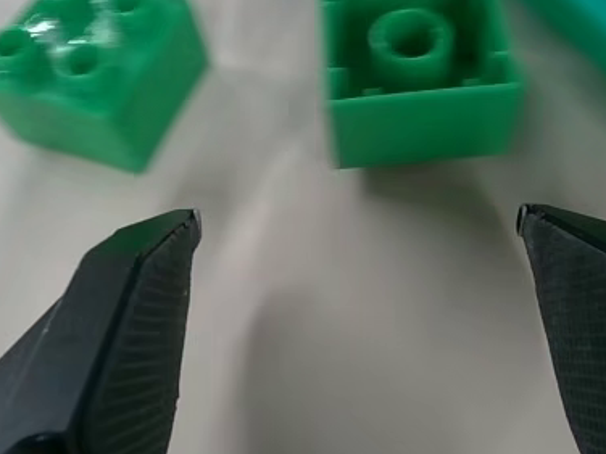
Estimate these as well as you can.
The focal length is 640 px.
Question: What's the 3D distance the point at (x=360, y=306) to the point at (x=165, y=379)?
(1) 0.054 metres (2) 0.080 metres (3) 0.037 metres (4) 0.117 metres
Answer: 3

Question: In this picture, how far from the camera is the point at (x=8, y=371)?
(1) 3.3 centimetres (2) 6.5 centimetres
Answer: 2

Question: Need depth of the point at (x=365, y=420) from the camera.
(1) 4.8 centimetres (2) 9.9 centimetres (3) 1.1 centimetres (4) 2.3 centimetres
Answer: 2

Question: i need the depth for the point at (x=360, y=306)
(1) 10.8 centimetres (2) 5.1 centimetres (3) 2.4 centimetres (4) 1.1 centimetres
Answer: 1

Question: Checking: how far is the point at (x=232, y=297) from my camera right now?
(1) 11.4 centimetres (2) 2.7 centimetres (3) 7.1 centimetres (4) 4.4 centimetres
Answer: 1

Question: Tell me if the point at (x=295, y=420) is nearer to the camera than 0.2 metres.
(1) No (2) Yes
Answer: 2

